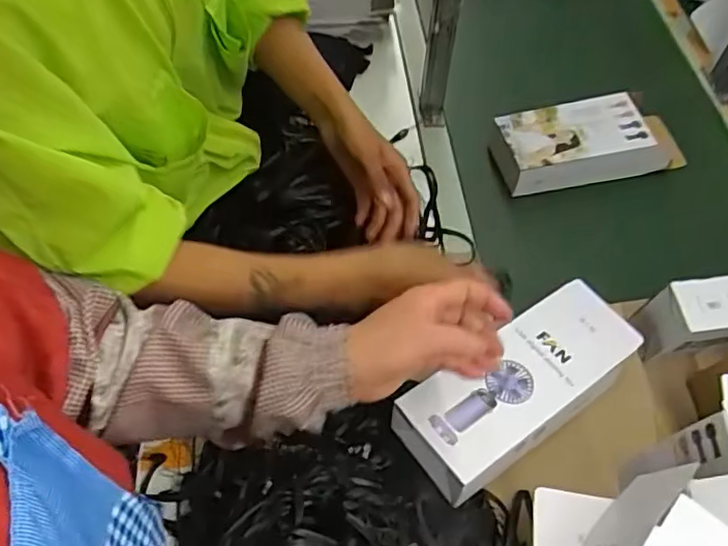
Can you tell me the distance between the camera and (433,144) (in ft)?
2.788

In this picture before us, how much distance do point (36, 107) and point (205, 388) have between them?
208mm

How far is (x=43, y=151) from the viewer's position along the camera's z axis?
357 mm

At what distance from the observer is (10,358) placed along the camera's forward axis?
30.0 cm

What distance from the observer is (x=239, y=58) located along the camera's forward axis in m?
0.599

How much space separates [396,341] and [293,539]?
196 mm

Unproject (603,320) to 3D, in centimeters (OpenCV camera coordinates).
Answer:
(24.6, 4.8, 61.2)

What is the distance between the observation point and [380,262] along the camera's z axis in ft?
1.638

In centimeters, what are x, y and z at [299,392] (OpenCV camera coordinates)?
(-4.2, 7.7, 38.5)

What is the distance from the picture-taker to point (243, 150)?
25.22 inches

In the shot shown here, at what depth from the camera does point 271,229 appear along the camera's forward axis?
2.086 feet

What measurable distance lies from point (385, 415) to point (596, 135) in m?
0.487

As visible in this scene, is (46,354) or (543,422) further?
(543,422)

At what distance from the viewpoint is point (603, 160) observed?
77.8 cm

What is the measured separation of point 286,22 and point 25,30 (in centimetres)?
29.8

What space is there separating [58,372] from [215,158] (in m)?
0.337

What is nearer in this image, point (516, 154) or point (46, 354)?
point (46, 354)

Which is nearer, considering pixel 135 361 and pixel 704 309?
pixel 135 361

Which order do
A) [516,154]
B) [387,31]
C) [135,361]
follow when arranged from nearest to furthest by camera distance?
[135,361] → [516,154] → [387,31]

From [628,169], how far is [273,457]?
23.03 inches

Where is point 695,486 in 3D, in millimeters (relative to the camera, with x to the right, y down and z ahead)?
(259, 167, 466)

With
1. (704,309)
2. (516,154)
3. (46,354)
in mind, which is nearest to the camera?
(46,354)

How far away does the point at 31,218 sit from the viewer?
1.275 feet
